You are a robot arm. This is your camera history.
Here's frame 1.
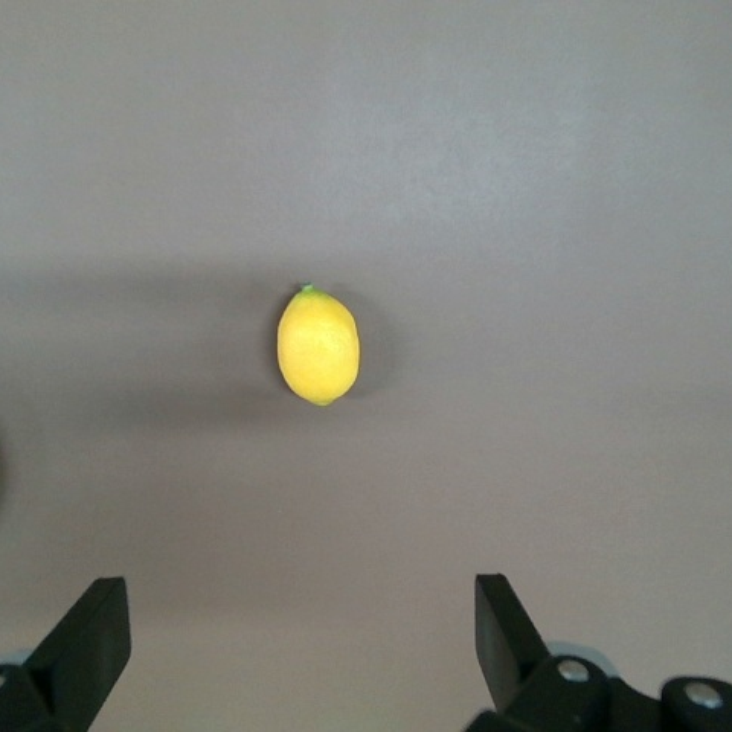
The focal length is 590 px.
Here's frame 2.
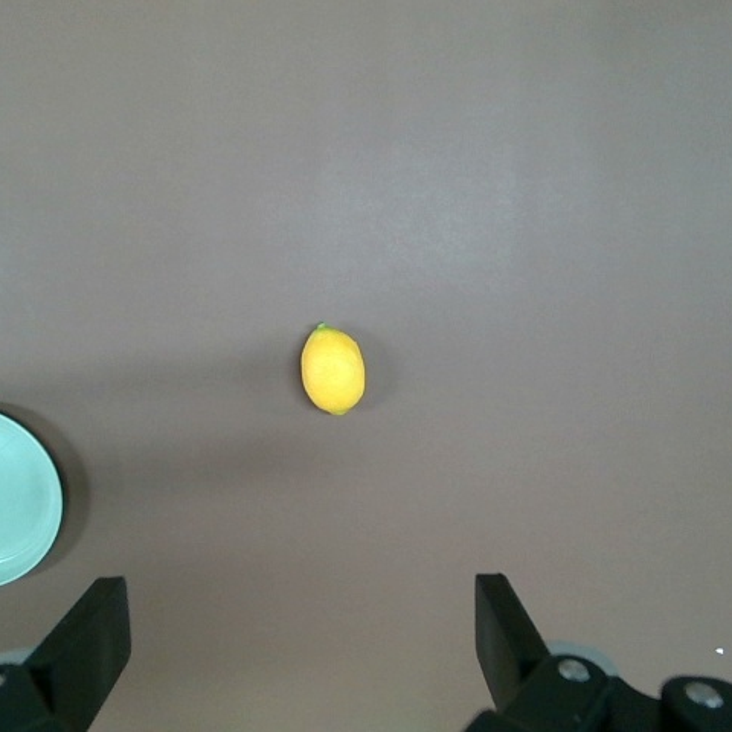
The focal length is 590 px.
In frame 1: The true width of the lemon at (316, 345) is two inches.
